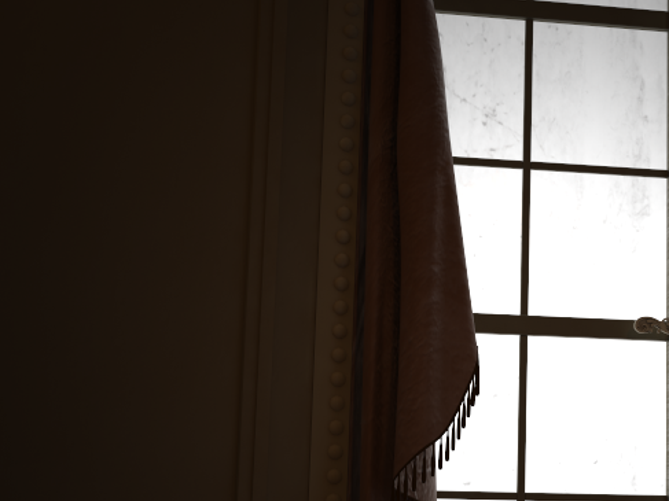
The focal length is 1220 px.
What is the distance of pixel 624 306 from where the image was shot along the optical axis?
2.27 meters

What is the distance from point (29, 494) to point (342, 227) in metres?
0.63

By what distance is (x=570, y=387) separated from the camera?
2.24 m

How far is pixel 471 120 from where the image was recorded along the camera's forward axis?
7.70 feet

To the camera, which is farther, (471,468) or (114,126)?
(471,468)

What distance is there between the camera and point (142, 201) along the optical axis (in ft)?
6.40

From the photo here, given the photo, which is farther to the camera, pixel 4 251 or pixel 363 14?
pixel 363 14

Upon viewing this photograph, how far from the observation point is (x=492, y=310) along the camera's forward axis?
227 cm

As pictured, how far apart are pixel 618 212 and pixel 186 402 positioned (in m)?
0.92

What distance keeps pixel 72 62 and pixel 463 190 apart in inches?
29.3

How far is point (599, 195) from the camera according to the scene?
232 centimetres

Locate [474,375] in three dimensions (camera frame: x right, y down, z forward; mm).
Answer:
(213, 191, 1863)

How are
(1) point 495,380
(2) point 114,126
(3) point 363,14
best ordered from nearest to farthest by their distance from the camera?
(2) point 114,126, (3) point 363,14, (1) point 495,380

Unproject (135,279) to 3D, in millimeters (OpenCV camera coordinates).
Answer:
(-298, 46, 1922)

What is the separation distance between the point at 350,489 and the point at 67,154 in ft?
2.18

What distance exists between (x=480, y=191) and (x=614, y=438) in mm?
533

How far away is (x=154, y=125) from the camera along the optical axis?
1.98 m

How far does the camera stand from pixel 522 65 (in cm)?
237

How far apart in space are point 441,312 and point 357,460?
30 centimetres

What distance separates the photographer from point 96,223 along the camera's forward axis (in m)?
1.92

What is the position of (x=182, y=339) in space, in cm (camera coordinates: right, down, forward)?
(-23, 14, 192)

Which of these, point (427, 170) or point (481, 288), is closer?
point (427, 170)

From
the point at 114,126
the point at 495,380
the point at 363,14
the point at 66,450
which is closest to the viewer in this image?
the point at 66,450
